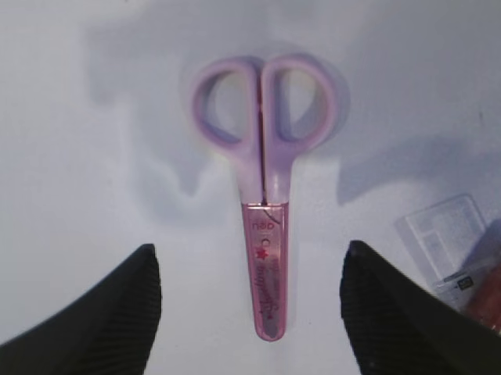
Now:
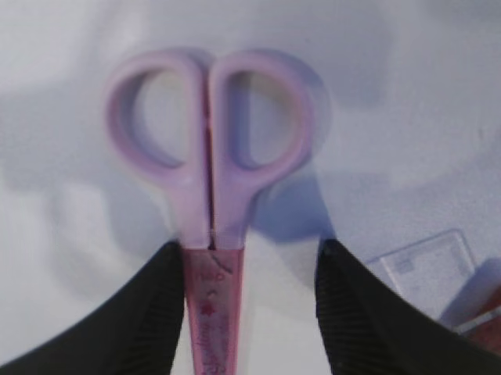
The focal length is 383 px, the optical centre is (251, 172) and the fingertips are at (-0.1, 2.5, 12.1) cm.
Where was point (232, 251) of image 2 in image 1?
[280, 204]
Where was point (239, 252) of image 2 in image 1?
[285, 205]
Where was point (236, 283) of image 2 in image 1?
[284, 231]
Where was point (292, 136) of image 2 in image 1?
[322, 117]
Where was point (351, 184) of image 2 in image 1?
[372, 157]
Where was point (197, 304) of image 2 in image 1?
[254, 249]
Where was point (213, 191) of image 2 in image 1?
[263, 159]
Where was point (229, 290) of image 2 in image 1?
[278, 237]
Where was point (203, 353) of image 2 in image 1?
[260, 292]
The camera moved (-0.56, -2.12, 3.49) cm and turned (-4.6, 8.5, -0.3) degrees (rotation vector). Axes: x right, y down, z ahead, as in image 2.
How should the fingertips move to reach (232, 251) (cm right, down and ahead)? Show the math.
In image 1: (280, 204)
Lens distortion: small
Corrected for the turn = (280, 204) rotated by (4.6, -8.5, 0.3) degrees = (223, 173)
Disparity in y = 173 - 251 = -78 px
Pixels from centre = 173 - 172 = 1 px
Depth = (focal length · move down - pixels from centre · move ahead) / disparity = (383 · (-2.12) - 1 · 3.49) / (-78) = (-811.96 - 3.49) / (-78) = -815.45 / (-78) = 10.5 cm
Right of the camera = (x - centre x) · depth / focal length = (232 - 251) · 10.5 / 383 = -0.5 cm
Down from the camera = (y - centre y) · depth / focal length = (251 - 172) · 10.5 / 383 = 2.2 cm
From the fingertips = (right, down, depth) - fingertips = (-0.5, 2.2, 10.5) - (-0.1, 2.5, 12.1) = (-0.4, -0.3, -1.6) cm
Between the fingers? maybe
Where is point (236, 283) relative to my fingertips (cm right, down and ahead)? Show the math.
In image 1: (284, 231)
Lens distortion: small
Corrected for the turn = (284, 231) rotated by (4.6, -8.5, 0.3) degrees = (227, 200)
Disparity in y = 200 - 283 = -83 px
Pixels from centre = 200 - 172 = 28 px
Depth = (focal length · move down - pixels from centre · move ahead) / disparity = (383 · (-2.12) - 28 · 3.49) / (-83) = (-811.96 - 97.72) / (-83) = -909.68 / (-83) = 11.0 cm
Right of the camera = (x - centre x) · depth / focal length = (236 - 251) · 11.0 / 383 = -0.4 cm
Down from the camera = (y - centre y) · depth / focal length = (283 - 172) · 11.0 / 383 = 3.2 cm
From the fingertips = (right, down, depth) - fingertips = (-0.4, 3.2, 11.0) - (-0.1, 2.5, 12.1) = (-0.3, 0.7, -1.1) cm
Between the fingers? yes
